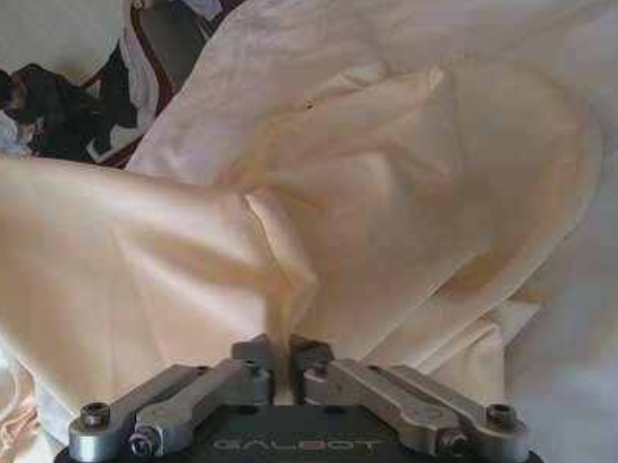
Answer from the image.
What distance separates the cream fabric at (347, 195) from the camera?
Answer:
12.0 inches
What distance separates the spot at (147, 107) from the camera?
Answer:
125.2 inches
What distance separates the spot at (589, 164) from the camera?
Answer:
12.6 inches
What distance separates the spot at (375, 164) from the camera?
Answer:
12.2 inches
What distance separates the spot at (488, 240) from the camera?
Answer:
11.7 inches
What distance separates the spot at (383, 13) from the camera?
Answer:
30.0 inches
